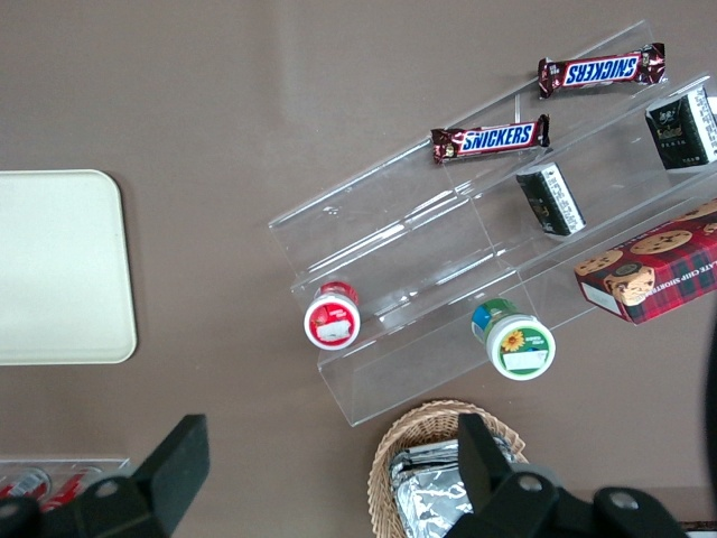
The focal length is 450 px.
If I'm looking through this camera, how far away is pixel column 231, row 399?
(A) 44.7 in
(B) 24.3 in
B
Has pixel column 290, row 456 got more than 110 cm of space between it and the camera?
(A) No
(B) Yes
A
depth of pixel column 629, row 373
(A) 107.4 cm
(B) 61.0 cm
B
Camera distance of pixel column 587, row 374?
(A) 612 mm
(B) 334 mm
A
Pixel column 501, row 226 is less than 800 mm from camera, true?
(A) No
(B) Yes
B
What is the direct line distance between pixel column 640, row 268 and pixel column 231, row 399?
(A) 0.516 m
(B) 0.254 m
A
